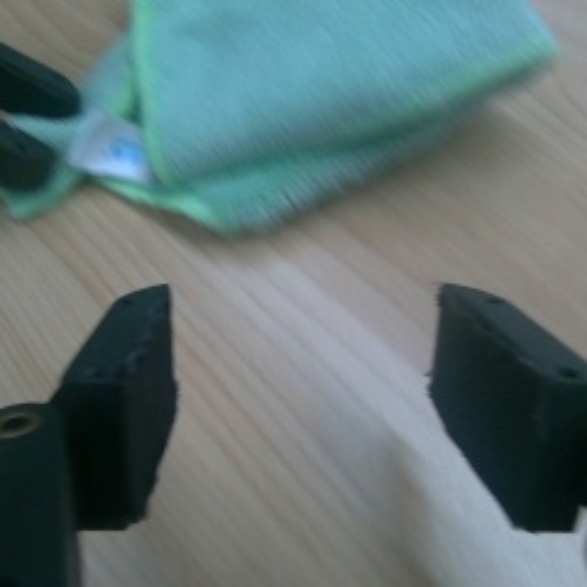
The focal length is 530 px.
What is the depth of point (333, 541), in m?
0.131
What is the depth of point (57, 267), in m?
0.183
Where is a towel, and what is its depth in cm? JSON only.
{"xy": [260, 101], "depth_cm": 16.3}
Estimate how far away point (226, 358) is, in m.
0.159
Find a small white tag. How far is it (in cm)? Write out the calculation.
Pixel: (106, 152)
Edges: (107, 174), (126, 121)
Apparent size = sqrt((126 - 107)^2 + (174 - 121)^2) = 56 px
Actual size ≈ 2.0 cm
Depth = focal length * actual size / apparent size = 530 * 2.0 / 56 = 18.9 cm
